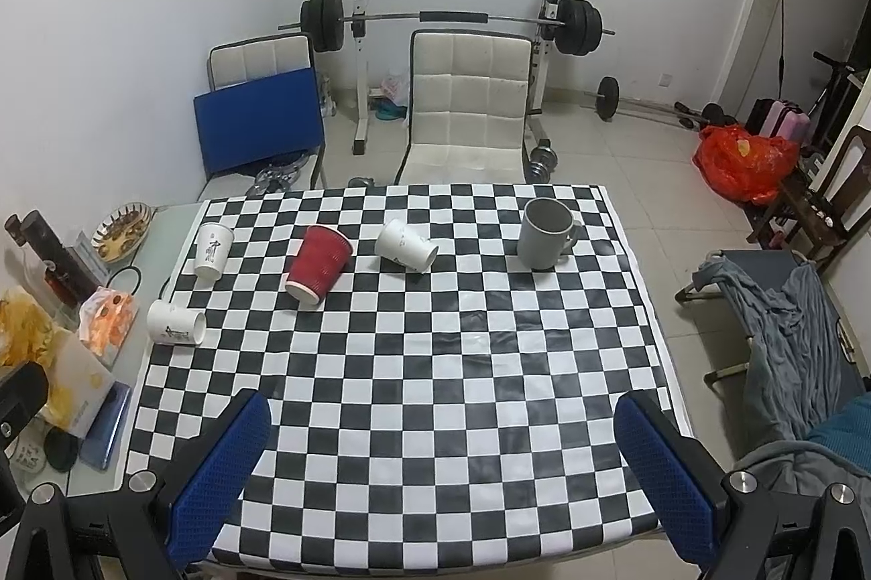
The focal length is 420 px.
Prompt: If someone looked at this image through the back of the sheet, on which side of the red cup at (318, 264) would they see the grey mug, right or left?
A. right B. left
Response: B

Prompt: Tap the white paper cup at (406, 247) on its right side, camera view. Does the white paper cup at (406, 247) end up farther or closer, relative to the grey mug?
A. closer B. farther
Response: B

